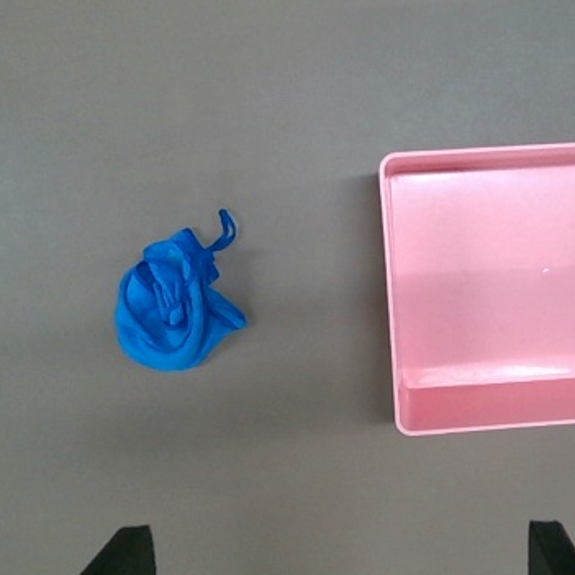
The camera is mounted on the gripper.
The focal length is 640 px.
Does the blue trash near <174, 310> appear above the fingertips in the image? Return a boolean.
true
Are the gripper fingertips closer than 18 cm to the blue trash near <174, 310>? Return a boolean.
false
